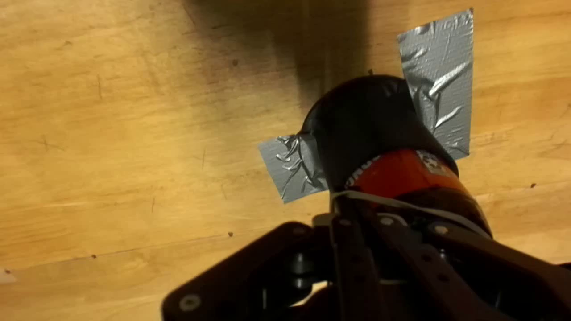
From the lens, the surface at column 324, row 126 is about 9.0 in away.
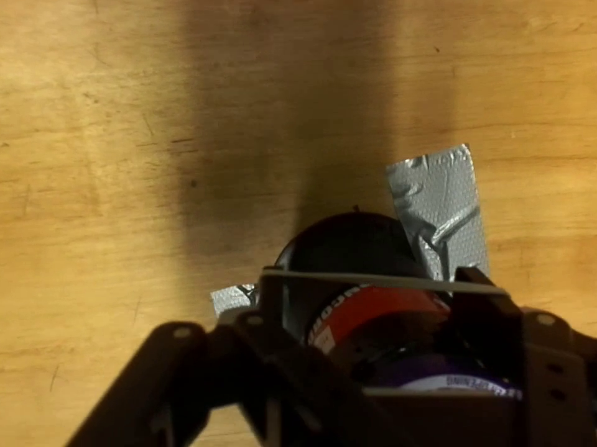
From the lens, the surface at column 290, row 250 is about 10.2 in away.
